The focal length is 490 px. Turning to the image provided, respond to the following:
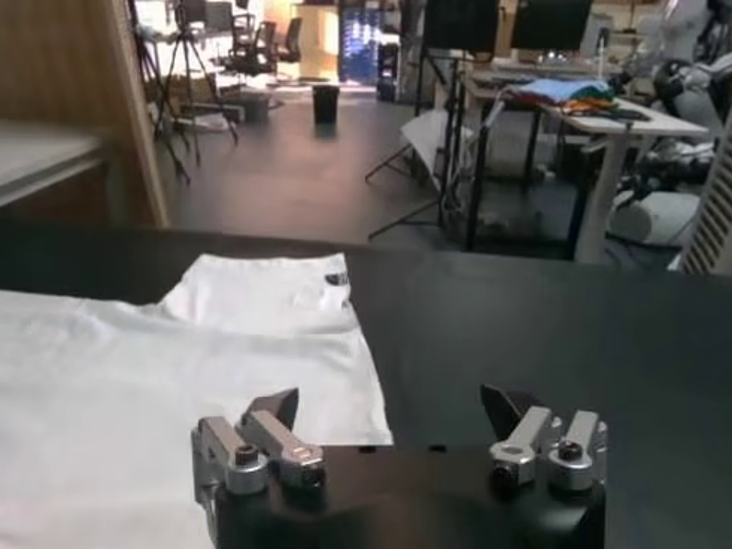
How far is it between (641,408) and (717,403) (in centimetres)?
6.8

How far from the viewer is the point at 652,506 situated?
12.41 inches

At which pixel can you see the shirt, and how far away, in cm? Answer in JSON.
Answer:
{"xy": [82, 373], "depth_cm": 41.1}

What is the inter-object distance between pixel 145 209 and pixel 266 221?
1592 mm

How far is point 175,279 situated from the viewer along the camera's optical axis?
0.556 meters

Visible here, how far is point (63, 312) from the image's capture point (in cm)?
49.0

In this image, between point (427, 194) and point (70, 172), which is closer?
point (70, 172)

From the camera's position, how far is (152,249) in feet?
2.027

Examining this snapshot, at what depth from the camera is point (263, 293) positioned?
53.3 centimetres

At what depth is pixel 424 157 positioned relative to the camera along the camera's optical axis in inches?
123.98

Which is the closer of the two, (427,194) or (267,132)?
(427,194)

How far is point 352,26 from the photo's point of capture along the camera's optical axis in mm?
6109

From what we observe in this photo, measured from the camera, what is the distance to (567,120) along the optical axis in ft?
4.846

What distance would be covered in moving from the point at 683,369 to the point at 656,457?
0.125 meters

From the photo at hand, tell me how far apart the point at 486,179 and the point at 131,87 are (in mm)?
2788

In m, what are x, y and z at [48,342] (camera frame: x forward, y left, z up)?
(0.448, 0.292, -0.062)

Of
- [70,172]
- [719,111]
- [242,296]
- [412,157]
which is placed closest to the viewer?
[242,296]

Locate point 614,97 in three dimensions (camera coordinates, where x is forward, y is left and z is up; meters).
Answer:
(1.778, -0.907, 0.643)
